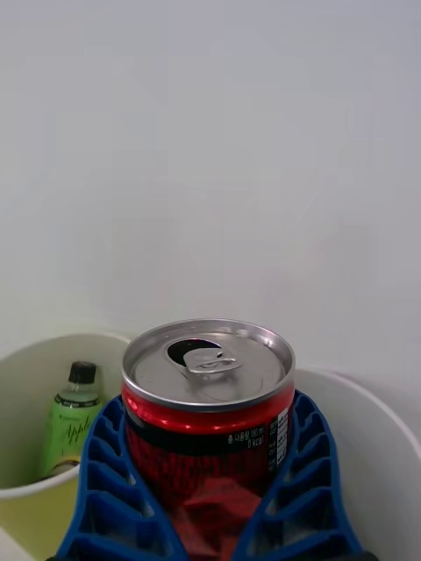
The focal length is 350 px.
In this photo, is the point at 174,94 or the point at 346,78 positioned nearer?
the point at 346,78

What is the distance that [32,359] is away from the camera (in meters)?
0.41

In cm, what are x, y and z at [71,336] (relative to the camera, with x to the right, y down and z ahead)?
(-17.0, 6.8, 42.4)

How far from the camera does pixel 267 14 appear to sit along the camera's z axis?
22.4 cm

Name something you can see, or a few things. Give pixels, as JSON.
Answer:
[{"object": "red can", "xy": [208, 413]}]

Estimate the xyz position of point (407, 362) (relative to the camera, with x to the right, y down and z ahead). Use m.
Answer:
(0.174, 0.071, 0.299)

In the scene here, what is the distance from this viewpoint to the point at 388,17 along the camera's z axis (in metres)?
0.20

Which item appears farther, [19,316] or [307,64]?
[19,316]

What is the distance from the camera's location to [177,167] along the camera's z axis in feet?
0.96

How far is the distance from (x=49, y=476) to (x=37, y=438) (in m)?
0.05

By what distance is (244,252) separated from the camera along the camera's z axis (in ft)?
1.00

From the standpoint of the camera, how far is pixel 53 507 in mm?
281

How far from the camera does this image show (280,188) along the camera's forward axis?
26.9 centimetres

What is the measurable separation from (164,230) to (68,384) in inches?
9.75

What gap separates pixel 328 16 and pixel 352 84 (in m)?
0.04

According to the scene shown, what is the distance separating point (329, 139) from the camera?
24.2 cm

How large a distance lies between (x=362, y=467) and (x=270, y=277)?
8.13 inches

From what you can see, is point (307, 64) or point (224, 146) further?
point (224, 146)
